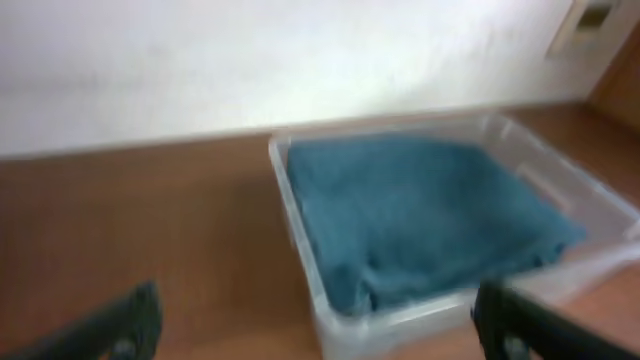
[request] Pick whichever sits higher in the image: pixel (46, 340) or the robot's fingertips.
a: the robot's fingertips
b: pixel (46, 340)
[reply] a
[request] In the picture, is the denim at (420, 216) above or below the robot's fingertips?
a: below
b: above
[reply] b
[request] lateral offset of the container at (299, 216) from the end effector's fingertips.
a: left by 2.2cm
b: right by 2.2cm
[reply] a
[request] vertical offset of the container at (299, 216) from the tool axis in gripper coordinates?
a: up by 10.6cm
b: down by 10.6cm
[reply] b
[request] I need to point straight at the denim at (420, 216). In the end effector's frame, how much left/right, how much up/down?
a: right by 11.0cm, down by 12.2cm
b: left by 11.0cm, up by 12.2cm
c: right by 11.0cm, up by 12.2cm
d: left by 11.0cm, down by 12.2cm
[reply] a
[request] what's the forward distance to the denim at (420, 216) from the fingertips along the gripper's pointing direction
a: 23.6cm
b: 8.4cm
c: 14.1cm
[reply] a
